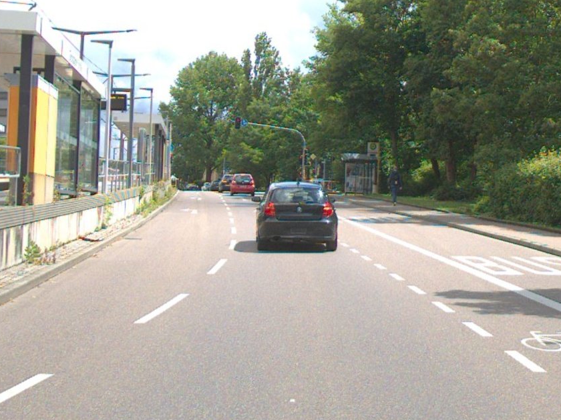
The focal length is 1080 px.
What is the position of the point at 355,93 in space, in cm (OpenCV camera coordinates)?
(479, -710, 6831)

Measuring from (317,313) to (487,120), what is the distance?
26.8 meters

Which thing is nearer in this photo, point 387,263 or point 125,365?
point 125,365

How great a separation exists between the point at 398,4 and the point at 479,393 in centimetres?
6189

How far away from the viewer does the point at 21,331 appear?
11.0 metres

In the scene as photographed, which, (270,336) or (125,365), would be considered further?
(270,336)

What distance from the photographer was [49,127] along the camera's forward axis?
19.2 metres

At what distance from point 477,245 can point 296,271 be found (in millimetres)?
8734

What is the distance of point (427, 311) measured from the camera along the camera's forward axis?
12.9 metres

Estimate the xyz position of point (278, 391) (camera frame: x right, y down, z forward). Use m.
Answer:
(-0.01, 1.27, 7.97)

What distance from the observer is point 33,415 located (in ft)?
23.4

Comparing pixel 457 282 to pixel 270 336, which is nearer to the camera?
pixel 270 336

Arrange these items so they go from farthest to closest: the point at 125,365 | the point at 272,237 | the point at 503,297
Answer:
the point at 272,237, the point at 503,297, the point at 125,365

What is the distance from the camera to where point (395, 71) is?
69770mm

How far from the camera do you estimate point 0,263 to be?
1554 centimetres

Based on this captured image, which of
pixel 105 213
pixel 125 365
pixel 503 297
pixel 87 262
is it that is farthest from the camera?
pixel 105 213

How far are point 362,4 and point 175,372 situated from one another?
2410 inches

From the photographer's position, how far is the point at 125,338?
10.6 meters

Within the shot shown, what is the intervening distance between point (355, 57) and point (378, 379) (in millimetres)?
60316

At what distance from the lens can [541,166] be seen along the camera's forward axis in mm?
31737

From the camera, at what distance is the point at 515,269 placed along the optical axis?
62.3 feet

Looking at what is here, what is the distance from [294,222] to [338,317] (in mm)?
10044

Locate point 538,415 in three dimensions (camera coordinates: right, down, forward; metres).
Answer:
(1.72, 1.30, 7.11)
